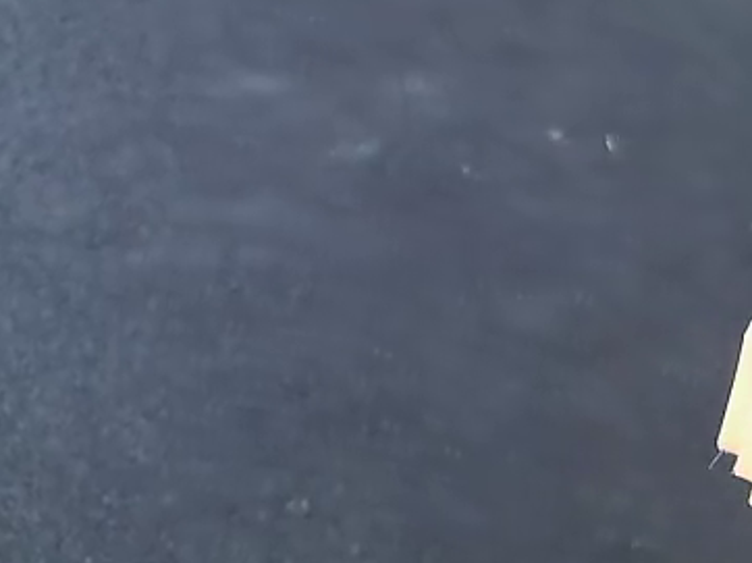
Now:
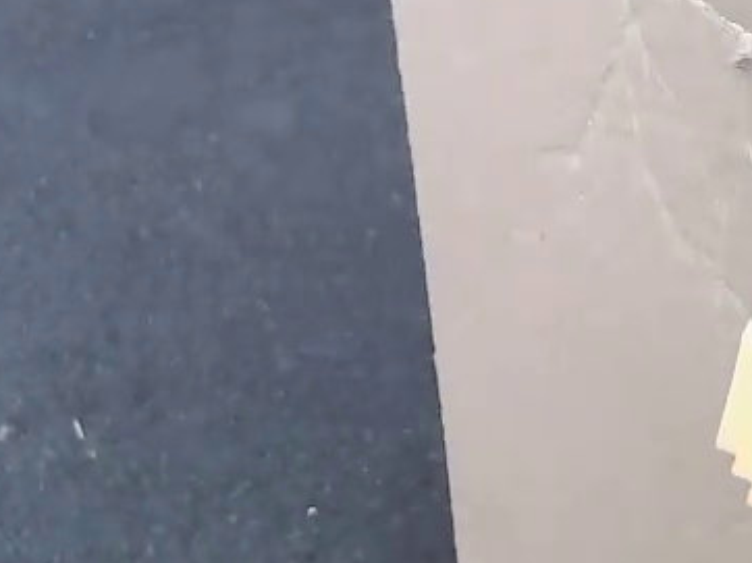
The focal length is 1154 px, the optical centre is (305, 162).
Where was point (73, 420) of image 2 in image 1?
[608, 135]
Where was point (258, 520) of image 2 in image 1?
[724, 223]
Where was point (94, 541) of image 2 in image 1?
[614, 214]
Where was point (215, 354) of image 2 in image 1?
[703, 116]
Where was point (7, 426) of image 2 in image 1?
[561, 131]
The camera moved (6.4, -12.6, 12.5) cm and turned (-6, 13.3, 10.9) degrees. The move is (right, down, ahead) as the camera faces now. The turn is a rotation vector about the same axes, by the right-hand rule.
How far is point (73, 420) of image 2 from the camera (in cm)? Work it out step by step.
In image 1: (608, 135)
Lens distortion: too large to triangulate
Depth ~ 27.5 cm
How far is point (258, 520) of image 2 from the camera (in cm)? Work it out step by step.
In image 1: (724, 223)
Lens distortion: too large to triangulate
Depth ~ 27.0 cm
